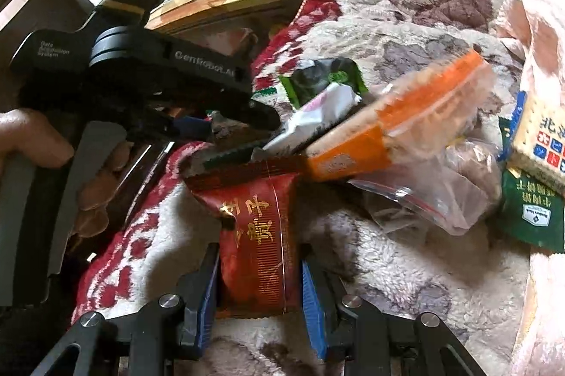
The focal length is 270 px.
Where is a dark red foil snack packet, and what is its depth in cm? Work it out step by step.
Position in the image: (250, 197)
Edges: (240, 166), (263, 316)
Size in the image = sqrt((263 - 240)^2 + (316 - 166)^2) = 152 px
Actual size ≈ 6.3 cm
Distance = focal length * actual size / size in the image = 270 * 6.3 / 152 = 11.2 cm
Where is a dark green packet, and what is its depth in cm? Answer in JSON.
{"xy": [305, 83], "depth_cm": 16.3}
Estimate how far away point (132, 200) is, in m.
0.271
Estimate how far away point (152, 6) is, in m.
0.115
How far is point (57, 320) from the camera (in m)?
0.221
